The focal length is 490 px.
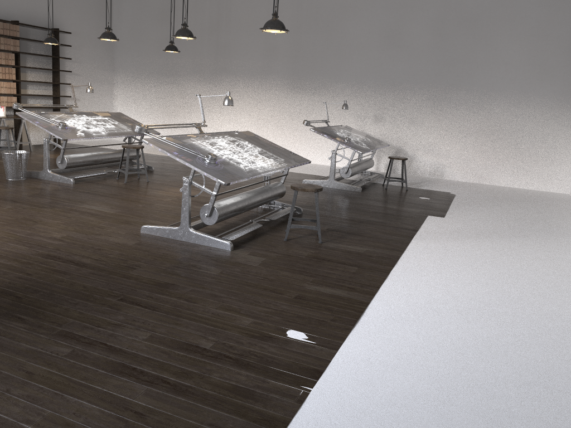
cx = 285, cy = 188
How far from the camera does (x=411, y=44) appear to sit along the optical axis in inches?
376

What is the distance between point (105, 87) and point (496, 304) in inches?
437

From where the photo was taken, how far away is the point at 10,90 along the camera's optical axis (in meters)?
9.63

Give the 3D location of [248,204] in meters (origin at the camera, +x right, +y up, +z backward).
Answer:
(-0.37, -0.17, -4.98)

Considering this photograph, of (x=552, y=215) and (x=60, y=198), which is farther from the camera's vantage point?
(x=552, y=215)

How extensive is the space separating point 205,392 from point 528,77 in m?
8.63

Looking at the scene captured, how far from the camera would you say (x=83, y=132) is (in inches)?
274

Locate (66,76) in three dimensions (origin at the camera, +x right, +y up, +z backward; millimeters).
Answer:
(-4942, 2527, -11122)

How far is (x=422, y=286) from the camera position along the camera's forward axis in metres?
3.80

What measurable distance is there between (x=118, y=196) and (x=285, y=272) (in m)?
3.15

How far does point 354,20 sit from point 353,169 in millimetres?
3710

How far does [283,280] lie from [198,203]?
8.60 ft

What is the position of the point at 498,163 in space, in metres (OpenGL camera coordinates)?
(3.98, 0.46, -9.25)

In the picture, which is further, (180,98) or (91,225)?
(180,98)

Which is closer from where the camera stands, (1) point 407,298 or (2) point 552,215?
(1) point 407,298

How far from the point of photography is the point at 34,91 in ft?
34.2

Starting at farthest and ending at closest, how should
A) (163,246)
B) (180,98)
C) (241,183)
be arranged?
(180,98), (241,183), (163,246)

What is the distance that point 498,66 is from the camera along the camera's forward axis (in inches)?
355

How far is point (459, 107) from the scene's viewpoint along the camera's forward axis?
9.38 meters

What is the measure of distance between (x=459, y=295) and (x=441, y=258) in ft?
2.89

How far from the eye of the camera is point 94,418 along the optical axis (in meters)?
2.03

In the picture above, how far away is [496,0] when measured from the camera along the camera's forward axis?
29.2ft

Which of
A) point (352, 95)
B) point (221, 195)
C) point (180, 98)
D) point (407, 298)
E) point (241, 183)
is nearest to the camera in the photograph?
point (407, 298)
